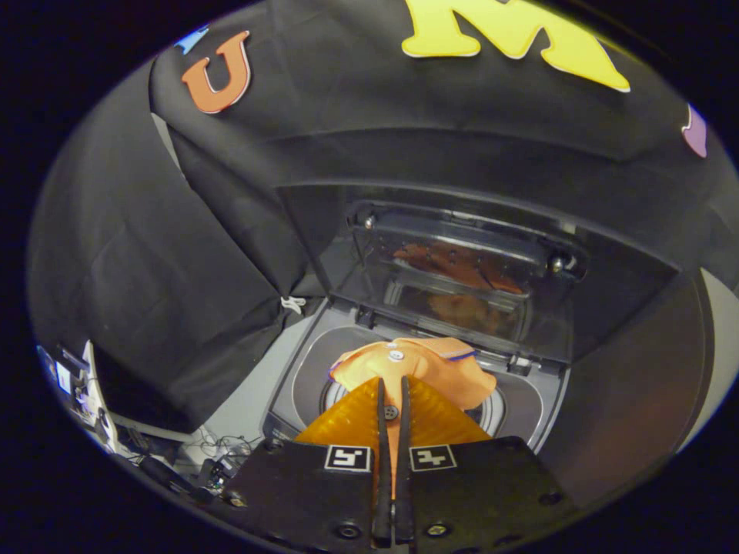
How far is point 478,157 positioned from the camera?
36.6cm

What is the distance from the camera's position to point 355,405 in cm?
10.6

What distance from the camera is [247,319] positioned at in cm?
114.1

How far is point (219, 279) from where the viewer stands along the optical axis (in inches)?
36.73

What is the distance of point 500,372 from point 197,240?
1.030 m

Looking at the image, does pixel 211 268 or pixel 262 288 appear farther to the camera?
pixel 262 288

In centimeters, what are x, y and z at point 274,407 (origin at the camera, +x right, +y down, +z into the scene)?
(-14.3, 21.2, 28.9)

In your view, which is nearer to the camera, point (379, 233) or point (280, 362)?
point (379, 233)

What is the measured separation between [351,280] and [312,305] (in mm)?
1040

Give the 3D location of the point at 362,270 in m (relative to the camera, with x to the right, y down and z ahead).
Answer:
(-0.007, -0.008, 0.260)

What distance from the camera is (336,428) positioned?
85mm

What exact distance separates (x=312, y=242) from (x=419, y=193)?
14.5 centimetres

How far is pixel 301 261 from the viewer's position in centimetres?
111.9

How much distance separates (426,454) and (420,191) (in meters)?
0.159

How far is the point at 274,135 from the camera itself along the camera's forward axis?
1.564ft

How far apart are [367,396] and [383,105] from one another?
48.2cm

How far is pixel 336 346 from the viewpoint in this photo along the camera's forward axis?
1.174ft

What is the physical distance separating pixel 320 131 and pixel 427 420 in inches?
22.48

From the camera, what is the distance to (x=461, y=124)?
32.2cm

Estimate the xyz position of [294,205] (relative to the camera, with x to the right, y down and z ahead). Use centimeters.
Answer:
(-7.1, -7.6, 21.3)

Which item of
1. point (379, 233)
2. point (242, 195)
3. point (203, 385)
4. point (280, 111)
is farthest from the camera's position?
point (203, 385)

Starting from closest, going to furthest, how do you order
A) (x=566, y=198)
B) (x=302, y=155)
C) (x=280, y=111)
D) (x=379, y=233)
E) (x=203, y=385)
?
(x=379, y=233), (x=566, y=198), (x=280, y=111), (x=302, y=155), (x=203, y=385)

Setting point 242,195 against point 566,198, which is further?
point 242,195
